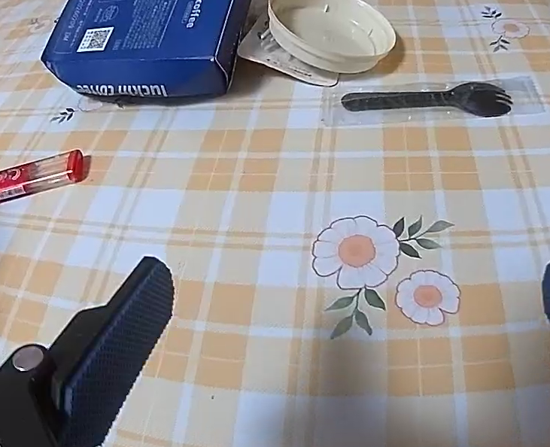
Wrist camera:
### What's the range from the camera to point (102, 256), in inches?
9.0 inches or so.

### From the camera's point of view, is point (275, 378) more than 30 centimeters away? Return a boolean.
False

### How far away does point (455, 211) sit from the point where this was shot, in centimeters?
It's about 21.0 centimeters away.

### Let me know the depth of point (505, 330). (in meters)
Maybe 0.169 meters.

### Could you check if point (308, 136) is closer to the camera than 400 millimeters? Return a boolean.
True

